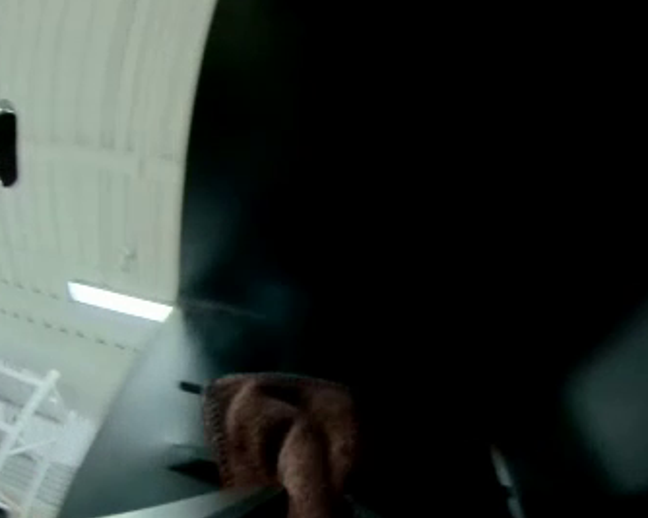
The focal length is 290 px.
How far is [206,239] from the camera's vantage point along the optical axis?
229 millimetres

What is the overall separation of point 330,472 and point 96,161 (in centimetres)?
255.4

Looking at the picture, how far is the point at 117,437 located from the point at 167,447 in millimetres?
33

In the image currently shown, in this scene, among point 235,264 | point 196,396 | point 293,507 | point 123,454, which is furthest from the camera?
point 235,264

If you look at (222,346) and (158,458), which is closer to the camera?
(158,458)

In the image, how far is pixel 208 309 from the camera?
24.4cm

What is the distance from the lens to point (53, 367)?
7.295 ft

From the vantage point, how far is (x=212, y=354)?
200 mm

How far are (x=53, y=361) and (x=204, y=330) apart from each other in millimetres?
3530

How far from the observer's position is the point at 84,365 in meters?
2.421

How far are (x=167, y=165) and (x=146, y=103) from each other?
0.440 meters

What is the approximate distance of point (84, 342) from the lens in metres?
2.584

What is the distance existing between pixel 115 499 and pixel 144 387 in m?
0.078

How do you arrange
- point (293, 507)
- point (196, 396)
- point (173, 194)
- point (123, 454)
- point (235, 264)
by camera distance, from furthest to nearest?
point (173, 194)
point (235, 264)
point (196, 396)
point (123, 454)
point (293, 507)

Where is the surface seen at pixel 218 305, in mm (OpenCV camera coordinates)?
(-93, 38, 247)

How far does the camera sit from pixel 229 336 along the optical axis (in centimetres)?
21.9

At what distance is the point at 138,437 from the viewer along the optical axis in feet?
0.425

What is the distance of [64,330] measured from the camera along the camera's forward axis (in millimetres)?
2531

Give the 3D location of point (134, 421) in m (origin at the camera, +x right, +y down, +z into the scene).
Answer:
(-0.116, 0.092, 0.138)

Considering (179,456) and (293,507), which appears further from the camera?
(179,456)

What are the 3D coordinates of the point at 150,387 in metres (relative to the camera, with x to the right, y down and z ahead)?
(-0.117, 0.080, 0.164)

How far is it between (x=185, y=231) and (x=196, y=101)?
0.098m
